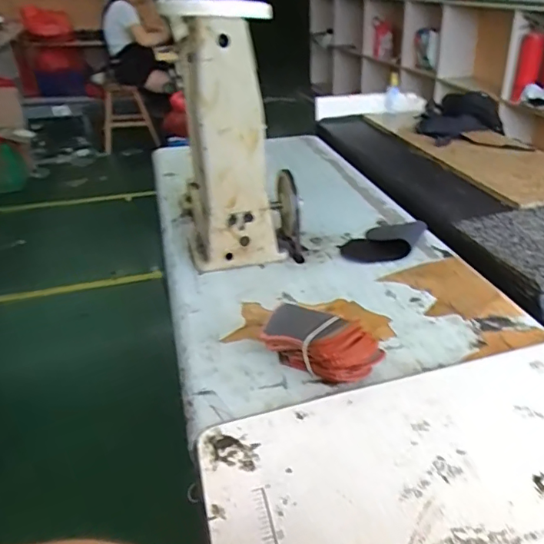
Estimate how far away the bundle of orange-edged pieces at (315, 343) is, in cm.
63.4
